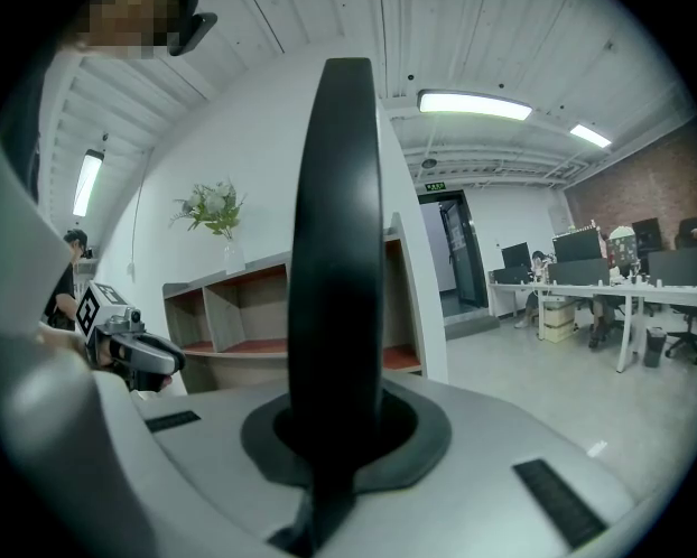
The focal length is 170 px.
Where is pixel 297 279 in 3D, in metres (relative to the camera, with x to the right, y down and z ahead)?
(-0.016, 0.000, 0.051)

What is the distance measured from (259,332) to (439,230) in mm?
3944

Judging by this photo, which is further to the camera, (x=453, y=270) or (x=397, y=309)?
(x=453, y=270)

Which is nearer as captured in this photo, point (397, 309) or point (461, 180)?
point (397, 309)

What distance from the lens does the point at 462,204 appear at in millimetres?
2859

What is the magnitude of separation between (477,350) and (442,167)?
9.763ft

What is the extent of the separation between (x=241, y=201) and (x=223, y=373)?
2.312 ft

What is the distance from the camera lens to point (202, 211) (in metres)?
0.38

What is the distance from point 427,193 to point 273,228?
9.693 feet

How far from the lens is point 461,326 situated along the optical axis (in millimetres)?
2638

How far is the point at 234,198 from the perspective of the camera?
0.45m

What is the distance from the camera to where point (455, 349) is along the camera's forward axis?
2226 millimetres

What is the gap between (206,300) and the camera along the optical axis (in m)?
0.42

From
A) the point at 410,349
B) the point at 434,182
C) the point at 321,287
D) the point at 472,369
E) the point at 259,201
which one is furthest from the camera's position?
the point at 434,182

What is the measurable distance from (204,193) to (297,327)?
580 mm

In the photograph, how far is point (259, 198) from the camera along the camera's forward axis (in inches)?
21.04

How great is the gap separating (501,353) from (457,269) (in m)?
2.09

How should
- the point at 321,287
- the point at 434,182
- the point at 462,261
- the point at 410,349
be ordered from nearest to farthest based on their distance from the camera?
the point at 321,287
the point at 410,349
the point at 434,182
the point at 462,261

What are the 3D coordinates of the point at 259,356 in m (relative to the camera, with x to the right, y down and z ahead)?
(-0.232, 0.203, 0.391)

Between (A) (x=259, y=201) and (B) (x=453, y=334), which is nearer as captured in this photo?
(A) (x=259, y=201)

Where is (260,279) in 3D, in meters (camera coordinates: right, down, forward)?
(-0.294, 0.002, 0.531)

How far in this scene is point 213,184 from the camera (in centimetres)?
58.3

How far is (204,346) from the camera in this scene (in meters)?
0.48
